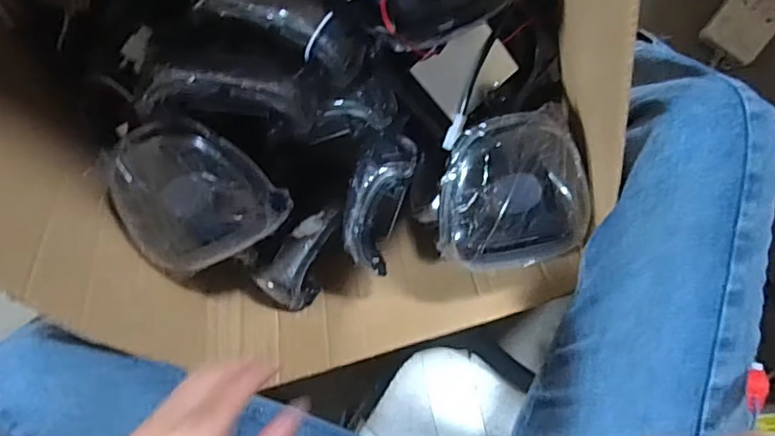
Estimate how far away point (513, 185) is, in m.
0.423
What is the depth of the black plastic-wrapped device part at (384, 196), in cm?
47.7
